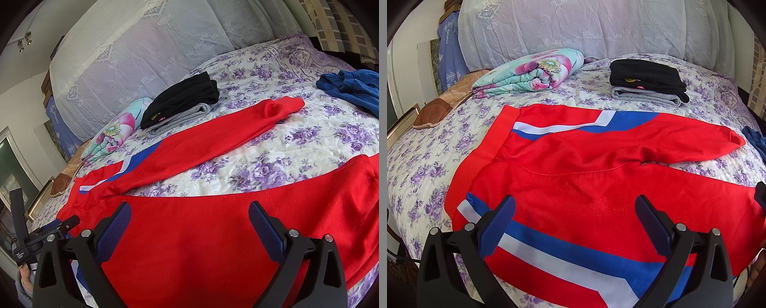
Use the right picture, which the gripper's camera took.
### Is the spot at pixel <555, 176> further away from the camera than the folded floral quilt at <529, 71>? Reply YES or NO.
NO.

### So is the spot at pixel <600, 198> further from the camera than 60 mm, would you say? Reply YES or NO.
YES.

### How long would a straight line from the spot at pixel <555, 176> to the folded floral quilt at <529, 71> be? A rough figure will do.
Roughly 43 cm.

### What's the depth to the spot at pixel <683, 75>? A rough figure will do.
Roughly 47 cm.

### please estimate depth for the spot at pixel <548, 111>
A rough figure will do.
Roughly 27 cm.

